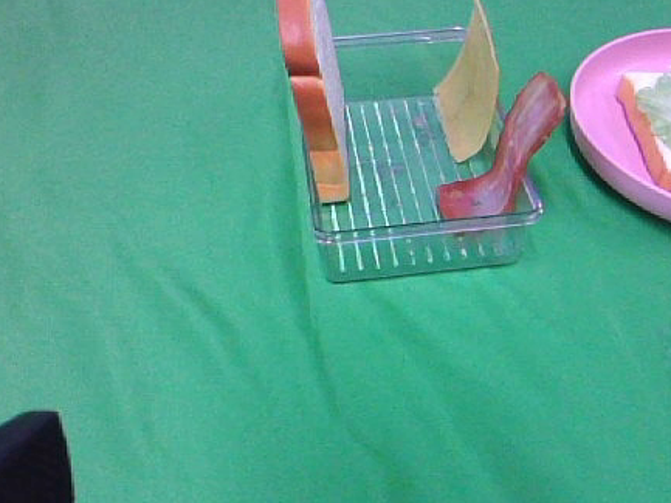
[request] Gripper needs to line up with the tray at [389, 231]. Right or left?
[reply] right
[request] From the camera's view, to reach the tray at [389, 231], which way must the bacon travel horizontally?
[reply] left
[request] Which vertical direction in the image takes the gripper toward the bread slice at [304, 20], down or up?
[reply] up
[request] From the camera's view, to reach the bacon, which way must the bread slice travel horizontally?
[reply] right
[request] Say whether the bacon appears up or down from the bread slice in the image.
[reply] down
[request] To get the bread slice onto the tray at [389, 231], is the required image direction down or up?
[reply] down
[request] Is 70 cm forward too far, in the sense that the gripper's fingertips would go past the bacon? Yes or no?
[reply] yes
